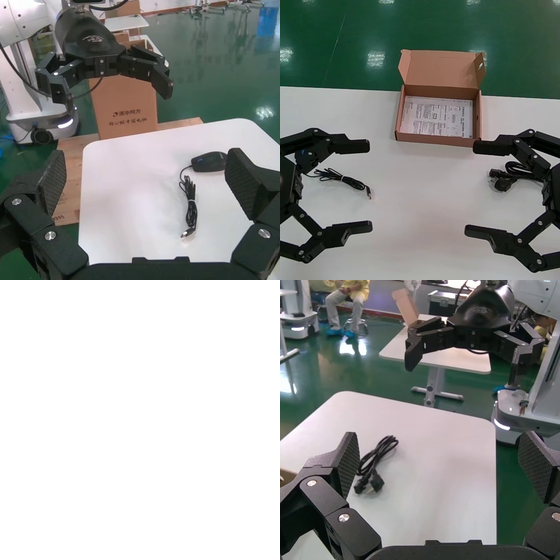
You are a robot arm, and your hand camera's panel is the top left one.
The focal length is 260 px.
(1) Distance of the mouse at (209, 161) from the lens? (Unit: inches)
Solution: 27
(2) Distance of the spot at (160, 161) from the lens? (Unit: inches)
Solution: 28
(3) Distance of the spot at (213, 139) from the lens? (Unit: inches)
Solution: 32
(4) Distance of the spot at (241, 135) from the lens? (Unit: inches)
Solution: 32
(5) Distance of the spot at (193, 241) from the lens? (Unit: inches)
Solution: 20
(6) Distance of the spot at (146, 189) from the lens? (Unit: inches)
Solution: 25
